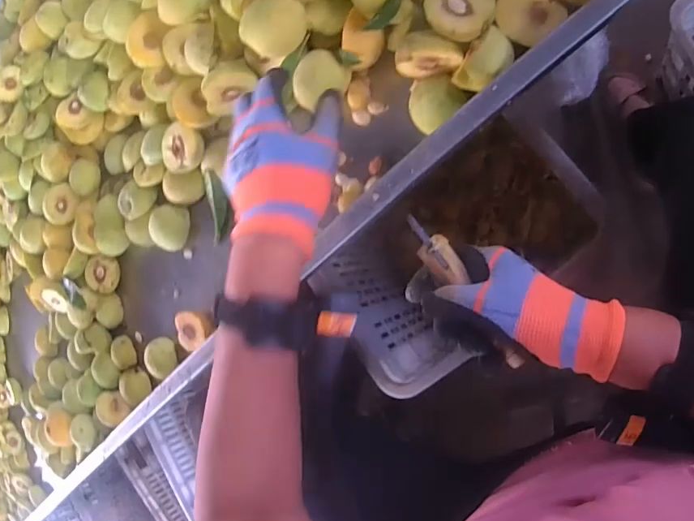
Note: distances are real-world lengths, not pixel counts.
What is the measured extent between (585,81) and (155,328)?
609 mm

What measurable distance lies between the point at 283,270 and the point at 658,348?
0.259 meters

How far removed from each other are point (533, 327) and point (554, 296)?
0.088 feet

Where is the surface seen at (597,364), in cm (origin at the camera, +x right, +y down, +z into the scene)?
(16.4, 6.8, 29.3)

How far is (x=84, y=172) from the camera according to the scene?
0.662 meters

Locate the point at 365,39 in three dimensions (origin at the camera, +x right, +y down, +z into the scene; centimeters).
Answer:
(1.6, -20.1, 42.3)

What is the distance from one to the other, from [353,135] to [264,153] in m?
0.152

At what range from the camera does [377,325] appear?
71.3 centimetres

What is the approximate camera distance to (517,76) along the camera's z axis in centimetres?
36.1

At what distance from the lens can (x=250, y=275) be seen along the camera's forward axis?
1.140 ft

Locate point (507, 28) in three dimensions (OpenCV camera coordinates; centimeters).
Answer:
(13.5, -19.8, 37.6)

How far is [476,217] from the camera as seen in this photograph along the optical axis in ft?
2.578

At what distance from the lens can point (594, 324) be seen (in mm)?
286

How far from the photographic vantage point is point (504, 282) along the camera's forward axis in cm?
32.2

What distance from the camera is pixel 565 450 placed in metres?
0.375

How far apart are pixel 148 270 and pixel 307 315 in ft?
1.304

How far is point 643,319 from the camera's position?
0.904 ft
